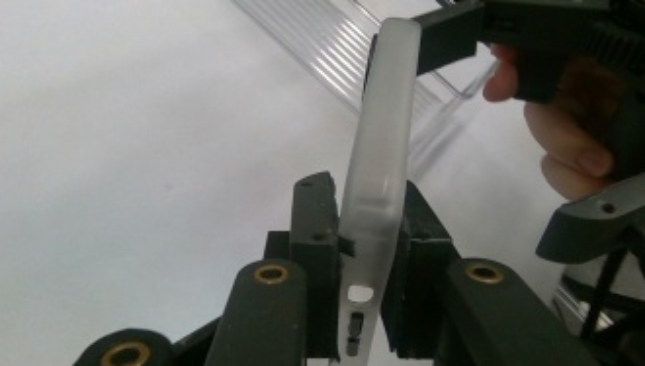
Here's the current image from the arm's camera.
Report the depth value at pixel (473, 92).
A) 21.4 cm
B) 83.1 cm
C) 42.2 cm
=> C
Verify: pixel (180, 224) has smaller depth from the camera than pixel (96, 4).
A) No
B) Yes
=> B
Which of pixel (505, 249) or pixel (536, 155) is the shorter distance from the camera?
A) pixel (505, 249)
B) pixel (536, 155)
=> A
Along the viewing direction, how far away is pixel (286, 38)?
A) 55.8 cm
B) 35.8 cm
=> B
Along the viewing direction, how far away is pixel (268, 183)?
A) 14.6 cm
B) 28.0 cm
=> B
